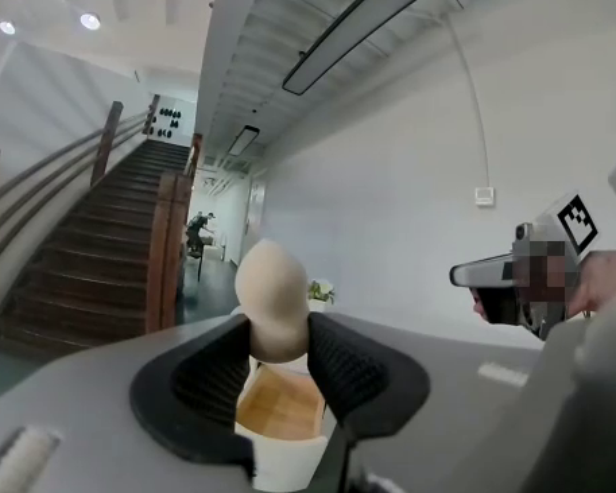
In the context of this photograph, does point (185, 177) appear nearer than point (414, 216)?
Yes

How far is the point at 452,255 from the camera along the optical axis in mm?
969

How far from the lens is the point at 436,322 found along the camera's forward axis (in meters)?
1.007

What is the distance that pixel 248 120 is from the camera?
2.509 meters

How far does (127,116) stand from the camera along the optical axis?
2.268 meters

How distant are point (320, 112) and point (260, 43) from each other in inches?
41.07

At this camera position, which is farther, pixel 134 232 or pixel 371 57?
pixel 134 232

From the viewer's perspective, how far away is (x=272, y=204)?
2.969 m

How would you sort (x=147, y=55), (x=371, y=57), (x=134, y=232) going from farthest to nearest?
(x=147, y=55) → (x=134, y=232) → (x=371, y=57)

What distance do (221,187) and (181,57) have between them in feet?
12.038

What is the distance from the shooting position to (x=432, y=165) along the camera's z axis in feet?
3.458

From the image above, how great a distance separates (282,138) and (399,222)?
2464 mm

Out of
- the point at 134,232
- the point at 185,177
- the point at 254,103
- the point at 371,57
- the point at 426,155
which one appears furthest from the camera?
the point at 254,103

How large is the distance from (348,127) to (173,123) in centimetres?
612.2

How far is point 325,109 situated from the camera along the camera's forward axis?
1.948 m

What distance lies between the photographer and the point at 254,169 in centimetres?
398.4

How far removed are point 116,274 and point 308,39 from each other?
2.565m

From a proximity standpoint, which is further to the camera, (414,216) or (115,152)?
(115,152)

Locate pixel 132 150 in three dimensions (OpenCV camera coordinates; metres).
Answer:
(-3.435, -1.826, 2.822)

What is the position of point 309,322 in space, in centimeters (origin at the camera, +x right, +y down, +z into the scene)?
(0.1, 4.0, 10.6)

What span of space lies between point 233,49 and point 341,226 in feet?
5.810

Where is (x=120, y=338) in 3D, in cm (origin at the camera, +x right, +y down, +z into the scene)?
(-130.6, 73.0, 106.5)

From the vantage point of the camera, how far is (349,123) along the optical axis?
5.388 feet
